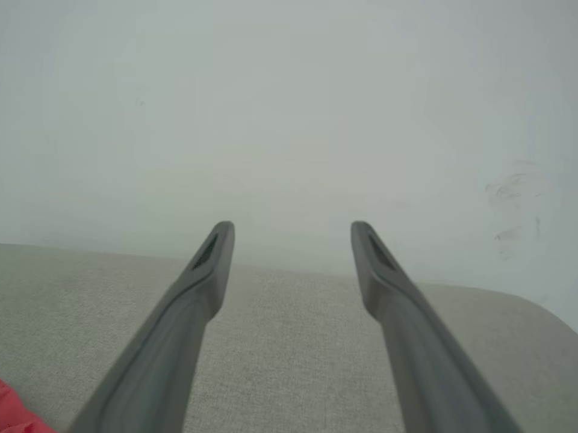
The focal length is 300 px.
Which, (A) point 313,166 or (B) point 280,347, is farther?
(A) point 313,166

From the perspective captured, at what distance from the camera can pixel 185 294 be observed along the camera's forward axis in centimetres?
7.5

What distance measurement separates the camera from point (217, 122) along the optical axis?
1.943 feet

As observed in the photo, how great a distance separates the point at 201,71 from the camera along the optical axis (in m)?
0.56

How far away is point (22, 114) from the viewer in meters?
0.67

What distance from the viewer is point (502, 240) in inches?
22.97

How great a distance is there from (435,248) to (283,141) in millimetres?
383

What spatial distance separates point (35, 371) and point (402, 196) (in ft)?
1.96

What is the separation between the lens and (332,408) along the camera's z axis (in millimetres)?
254

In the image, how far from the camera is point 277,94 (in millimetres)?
555

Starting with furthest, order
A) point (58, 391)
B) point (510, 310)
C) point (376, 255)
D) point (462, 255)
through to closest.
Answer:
point (462, 255) → point (510, 310) → point (58, 391) → point (376, 255)

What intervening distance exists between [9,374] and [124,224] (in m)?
0.49

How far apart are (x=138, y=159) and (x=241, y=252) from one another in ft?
1.02

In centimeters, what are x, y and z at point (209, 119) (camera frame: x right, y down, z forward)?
(-16.1, -19.8, 59.2)

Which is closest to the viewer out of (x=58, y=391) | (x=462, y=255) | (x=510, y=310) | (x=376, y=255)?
(x=376, y=255)

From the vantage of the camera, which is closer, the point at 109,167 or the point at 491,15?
the point at 491,15

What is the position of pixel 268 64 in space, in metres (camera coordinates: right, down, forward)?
(-0.038, -0.284, 0.539)

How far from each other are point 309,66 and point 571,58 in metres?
0.44

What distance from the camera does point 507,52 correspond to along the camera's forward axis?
1.553 feet

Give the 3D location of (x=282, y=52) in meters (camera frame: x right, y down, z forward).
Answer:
(-0.012, -0.299, 0.529)

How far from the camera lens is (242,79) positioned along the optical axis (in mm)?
556

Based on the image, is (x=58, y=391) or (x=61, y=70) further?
(x=61, y=70)

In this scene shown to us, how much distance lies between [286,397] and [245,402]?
1.42 inches
